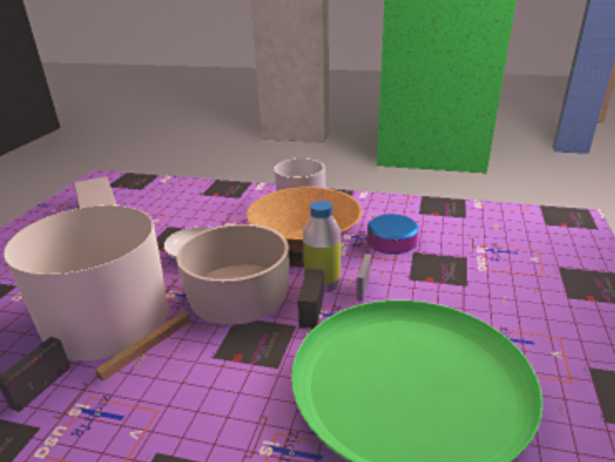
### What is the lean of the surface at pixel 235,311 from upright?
~7°

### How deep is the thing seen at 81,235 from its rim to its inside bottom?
~12.9 cm

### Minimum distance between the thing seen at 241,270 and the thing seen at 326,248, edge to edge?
~2.2 cm

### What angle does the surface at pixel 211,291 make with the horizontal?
~88°

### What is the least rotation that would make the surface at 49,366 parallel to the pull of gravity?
~0°

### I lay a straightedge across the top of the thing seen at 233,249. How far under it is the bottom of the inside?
~6.8 cm

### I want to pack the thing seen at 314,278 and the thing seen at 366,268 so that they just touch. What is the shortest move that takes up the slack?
~4.7 cm

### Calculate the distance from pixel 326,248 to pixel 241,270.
~15.7 cm

